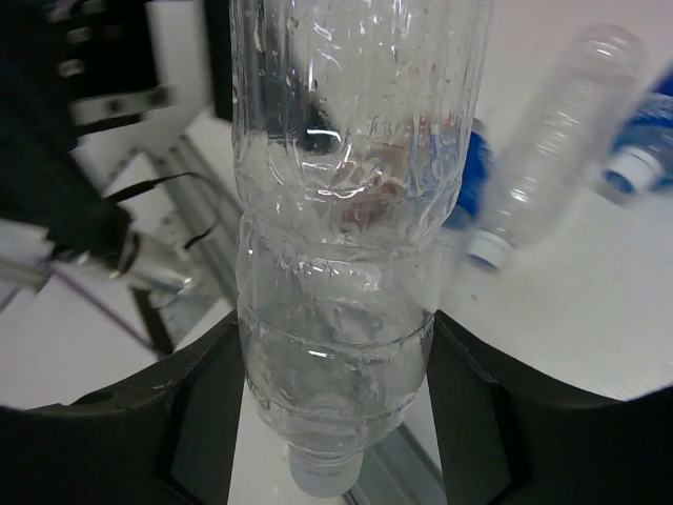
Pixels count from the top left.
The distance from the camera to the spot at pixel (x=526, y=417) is 6 centimetres.
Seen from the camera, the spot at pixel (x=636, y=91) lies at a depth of 35 centimetres.
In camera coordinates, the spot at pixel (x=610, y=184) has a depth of 31 centimetres.
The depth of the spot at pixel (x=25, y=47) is 14 centimetres.
